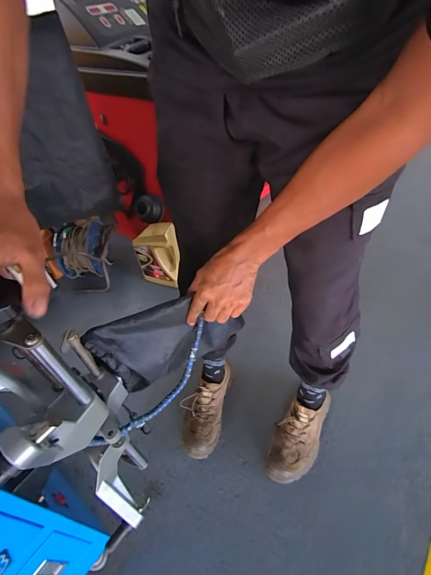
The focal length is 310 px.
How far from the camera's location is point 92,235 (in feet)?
4.27

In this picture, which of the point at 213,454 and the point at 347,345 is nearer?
the point at 347,345

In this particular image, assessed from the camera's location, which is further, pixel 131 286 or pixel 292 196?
pixel 131 286

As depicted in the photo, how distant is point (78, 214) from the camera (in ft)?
1.78

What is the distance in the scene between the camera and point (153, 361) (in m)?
0.52

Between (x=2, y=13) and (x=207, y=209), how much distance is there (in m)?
0.31

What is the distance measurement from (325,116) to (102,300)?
117.5 cm

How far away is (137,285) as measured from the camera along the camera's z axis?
135.1cm

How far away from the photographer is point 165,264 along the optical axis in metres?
1.23

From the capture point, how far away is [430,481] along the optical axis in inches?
30.39

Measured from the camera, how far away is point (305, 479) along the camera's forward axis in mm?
809

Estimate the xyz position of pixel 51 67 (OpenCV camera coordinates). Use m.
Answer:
(-0.234, -0.314, 0.440)

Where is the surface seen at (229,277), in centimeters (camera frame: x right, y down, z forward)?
(2.1, -1.5, 45.8)

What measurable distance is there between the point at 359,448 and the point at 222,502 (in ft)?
1.33

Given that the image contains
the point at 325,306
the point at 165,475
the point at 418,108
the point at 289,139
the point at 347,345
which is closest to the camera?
the point at 418,108

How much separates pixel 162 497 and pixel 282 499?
12.11 inches

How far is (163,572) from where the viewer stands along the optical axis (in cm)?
69.1

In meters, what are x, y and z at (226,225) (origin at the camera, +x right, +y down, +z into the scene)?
(0.019, -0.106, 0.531)

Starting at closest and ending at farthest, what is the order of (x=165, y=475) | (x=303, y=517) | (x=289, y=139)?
(x=289, y=139) < (x=303, y=517) < (x=165, y=475)

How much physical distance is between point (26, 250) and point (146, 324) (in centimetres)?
22.2

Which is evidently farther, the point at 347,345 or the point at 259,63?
the point at 347,345

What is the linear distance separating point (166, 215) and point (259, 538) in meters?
1.07

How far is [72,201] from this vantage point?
534 mm
